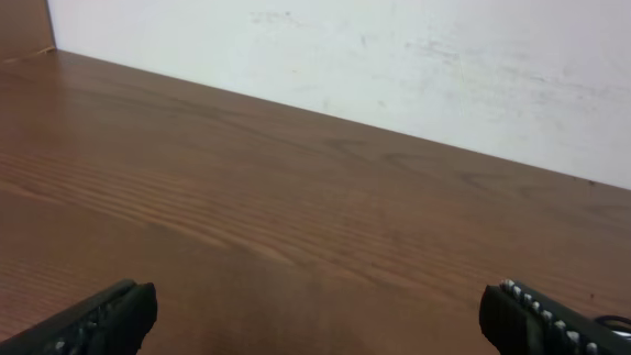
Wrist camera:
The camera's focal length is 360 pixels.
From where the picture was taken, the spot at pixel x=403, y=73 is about 55.9 cm away.
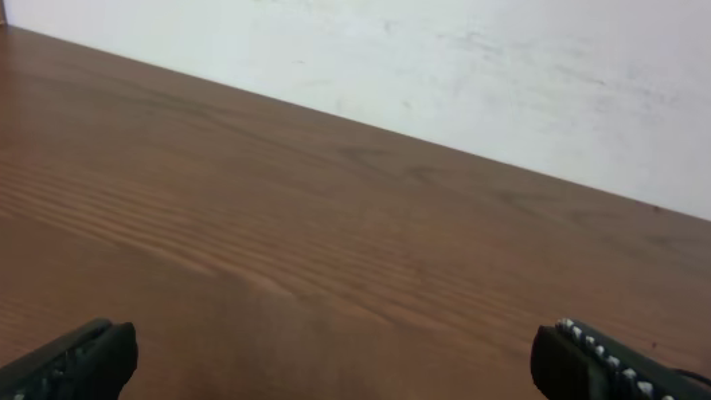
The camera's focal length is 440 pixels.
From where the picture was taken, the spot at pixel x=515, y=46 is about 54.2 cm away.
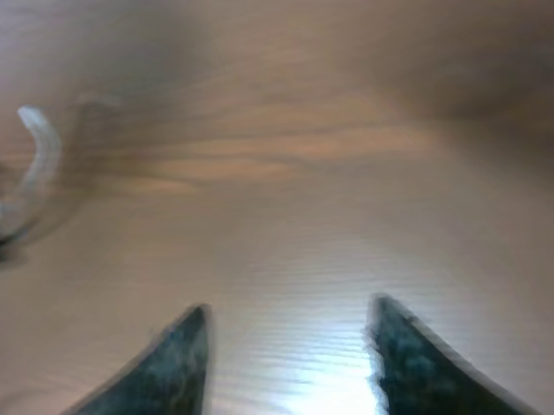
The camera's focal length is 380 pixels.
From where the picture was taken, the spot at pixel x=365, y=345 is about 24.5 cm away.
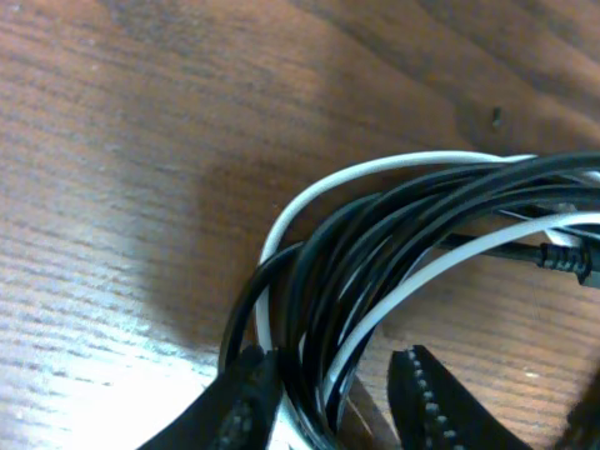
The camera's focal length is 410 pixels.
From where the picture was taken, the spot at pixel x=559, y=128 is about 10.0 cm away.
